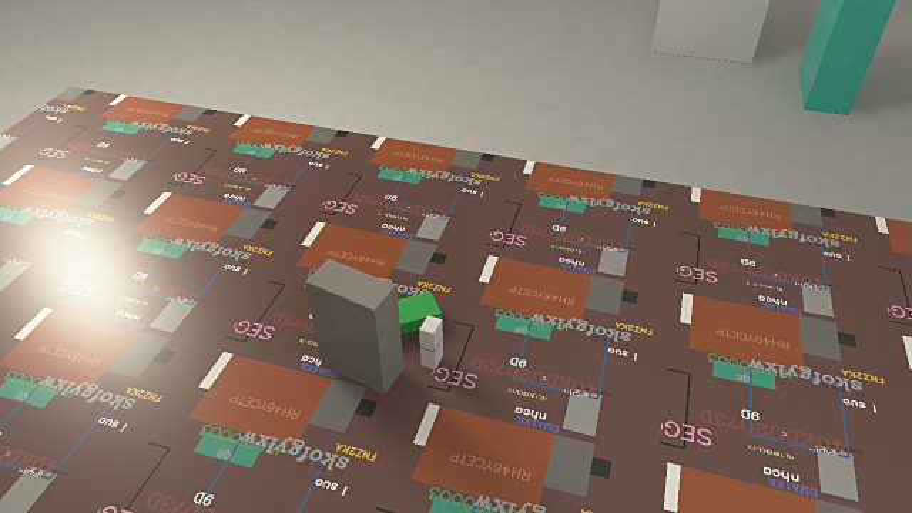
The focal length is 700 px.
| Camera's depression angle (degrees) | 42 |
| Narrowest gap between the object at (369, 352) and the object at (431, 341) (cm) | 1.9 |
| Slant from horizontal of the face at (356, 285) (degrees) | 0 |
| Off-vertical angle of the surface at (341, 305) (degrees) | 1 |
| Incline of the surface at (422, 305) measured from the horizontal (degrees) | 0 |
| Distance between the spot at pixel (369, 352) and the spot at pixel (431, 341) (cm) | 6.7 |
